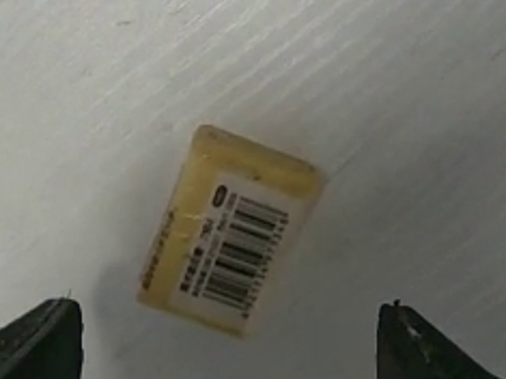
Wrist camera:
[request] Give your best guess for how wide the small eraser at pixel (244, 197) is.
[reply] 22 mm
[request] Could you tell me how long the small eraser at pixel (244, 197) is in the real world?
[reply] 33 mm
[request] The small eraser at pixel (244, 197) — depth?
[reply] 143 mm
